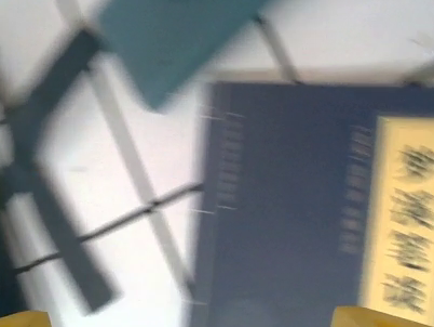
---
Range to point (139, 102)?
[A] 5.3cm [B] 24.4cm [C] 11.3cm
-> B
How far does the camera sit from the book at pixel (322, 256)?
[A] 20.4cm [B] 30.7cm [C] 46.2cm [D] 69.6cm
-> A
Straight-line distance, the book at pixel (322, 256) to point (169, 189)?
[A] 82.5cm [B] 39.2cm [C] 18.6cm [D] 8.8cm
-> D
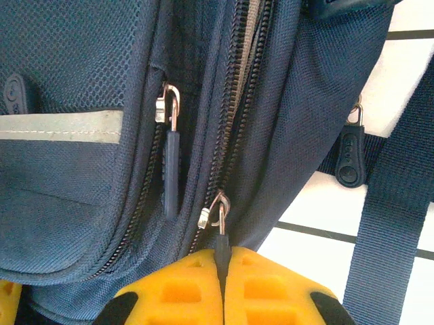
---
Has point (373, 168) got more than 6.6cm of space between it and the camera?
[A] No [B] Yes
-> B
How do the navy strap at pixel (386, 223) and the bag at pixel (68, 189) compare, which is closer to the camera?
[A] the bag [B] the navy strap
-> A
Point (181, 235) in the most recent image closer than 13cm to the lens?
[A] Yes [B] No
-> A
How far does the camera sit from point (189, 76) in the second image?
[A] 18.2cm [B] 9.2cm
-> B
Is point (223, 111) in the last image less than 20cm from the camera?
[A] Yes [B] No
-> A
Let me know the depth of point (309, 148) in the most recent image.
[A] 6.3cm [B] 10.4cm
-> B
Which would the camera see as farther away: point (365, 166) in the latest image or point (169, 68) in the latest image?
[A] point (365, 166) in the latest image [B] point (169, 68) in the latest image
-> A
